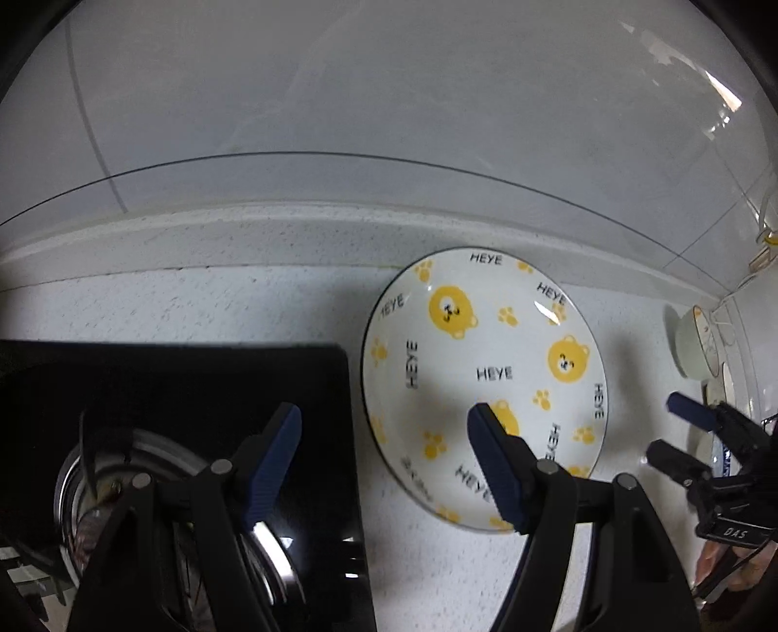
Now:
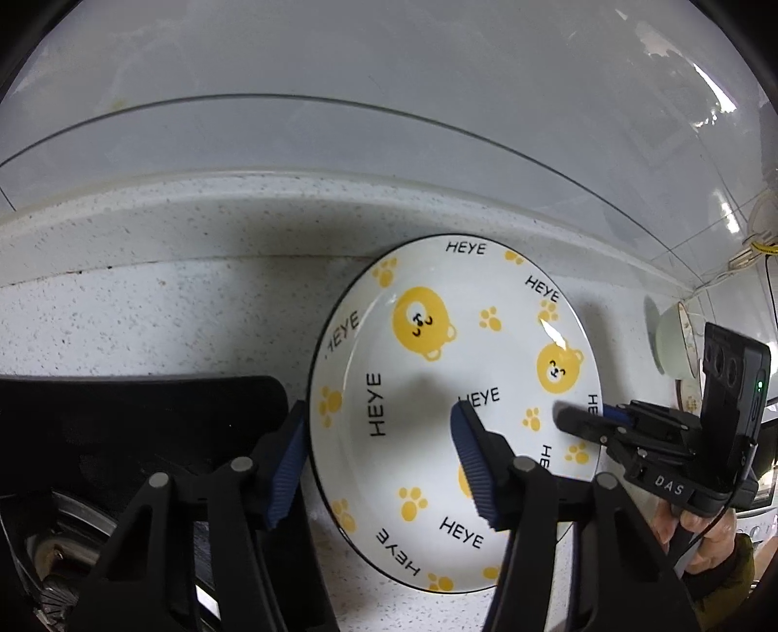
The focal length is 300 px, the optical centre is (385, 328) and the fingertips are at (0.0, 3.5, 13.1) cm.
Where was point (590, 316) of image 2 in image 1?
[602, 319]
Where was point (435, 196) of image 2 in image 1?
[454, 220]
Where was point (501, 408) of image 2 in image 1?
[514, 385]
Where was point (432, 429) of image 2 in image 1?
[454, 392]
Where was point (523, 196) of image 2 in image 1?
[533, 219]
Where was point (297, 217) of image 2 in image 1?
[358, 235]
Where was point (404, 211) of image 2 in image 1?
[433, 231]
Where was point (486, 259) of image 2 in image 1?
[503, 268]
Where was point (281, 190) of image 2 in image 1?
[347, 216]
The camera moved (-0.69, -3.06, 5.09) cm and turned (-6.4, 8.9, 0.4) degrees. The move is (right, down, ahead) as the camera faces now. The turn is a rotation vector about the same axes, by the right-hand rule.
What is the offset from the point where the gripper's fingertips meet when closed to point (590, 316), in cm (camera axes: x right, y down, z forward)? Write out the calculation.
In image 1: (602, 319)
Lens distortion: too large to triangulate
Depth ≈ 23.7 cm
Right of the camera ≈ 19.5 cm
Down from the camera ≈ -1.1 cm
Offset = (right, down, depth) - fingertips = (19.5, -1.1, 23.7) - (0.0, 3.5, 13.1) = (19.5, -4.6, 10.6) cm
Would closing now pinch that exact spot? no
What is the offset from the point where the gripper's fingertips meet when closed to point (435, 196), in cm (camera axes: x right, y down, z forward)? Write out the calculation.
In image 1: (454, 220)
Lens distortion: too large to triangulate
Depth ≈ 14.5 cm
Right of the camera ≈ 2.7 cm
Down from the camera ≈ -6.9 cm
Offset = (right, down, depth) - fingertips = (2.7, -6.9, 14.5) - (0.0, 3.5, 13.1) = (2.7, -10.4, 1.4) cm
Would closing now pinch that exact spot? no
